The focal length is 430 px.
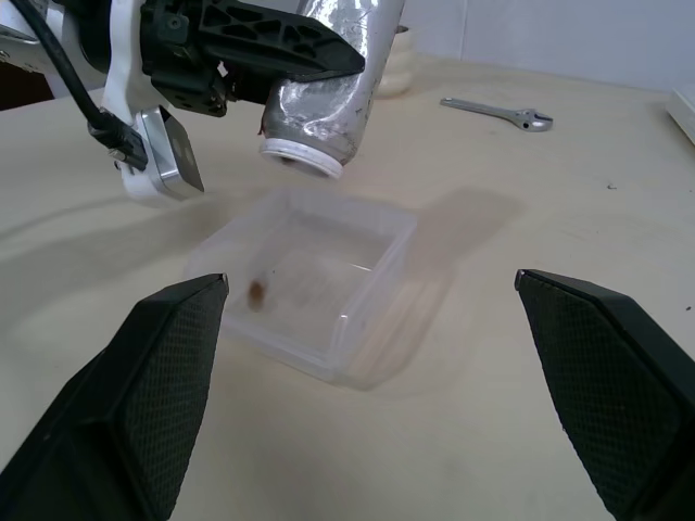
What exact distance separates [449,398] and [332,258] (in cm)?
12.5

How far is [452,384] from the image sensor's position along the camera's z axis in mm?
208

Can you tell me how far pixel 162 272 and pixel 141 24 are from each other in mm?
155

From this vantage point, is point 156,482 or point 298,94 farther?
point 298,94

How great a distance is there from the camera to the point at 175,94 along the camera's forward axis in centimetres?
20.7

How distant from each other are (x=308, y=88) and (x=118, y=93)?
3.40 inches

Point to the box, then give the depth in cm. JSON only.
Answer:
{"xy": [299, 284], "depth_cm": 27.0}

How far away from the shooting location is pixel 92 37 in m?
0.202

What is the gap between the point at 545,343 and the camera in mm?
90

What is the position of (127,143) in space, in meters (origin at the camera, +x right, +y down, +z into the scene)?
(-0.089, -0.047, 0.179)

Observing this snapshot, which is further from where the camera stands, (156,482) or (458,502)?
(458,502)

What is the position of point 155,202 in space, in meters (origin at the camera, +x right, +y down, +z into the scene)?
(-0.090, -0.026, 0.210)

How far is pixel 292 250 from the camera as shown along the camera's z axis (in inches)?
11.80

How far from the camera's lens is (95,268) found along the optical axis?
294 mm

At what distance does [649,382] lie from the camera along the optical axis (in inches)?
2.39

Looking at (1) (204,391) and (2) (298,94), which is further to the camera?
(2) (298,94)

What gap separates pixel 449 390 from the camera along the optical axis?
205 millimetres

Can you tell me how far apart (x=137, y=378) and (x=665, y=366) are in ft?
0.249
